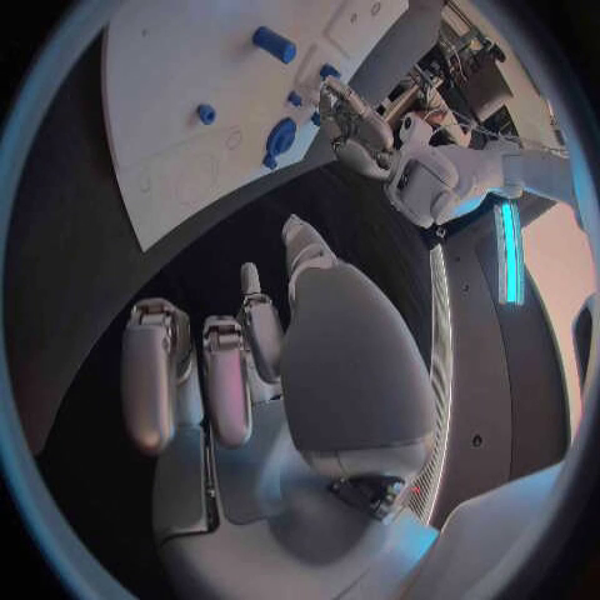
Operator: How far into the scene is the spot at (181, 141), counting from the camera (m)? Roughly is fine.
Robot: 0.11
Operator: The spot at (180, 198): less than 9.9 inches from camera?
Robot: yes
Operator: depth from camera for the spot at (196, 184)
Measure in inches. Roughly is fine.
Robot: 7
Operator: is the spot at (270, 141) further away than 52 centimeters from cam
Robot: no
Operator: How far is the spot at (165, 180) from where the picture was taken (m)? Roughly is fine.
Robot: 0.13
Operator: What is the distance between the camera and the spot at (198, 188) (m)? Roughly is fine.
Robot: 0.18
